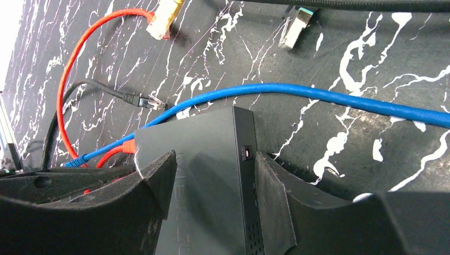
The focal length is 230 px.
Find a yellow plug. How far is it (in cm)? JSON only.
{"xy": [163, 24], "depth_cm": 17.1}
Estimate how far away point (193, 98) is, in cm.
18.8
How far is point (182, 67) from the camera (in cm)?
20.2
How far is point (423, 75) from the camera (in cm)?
10.8
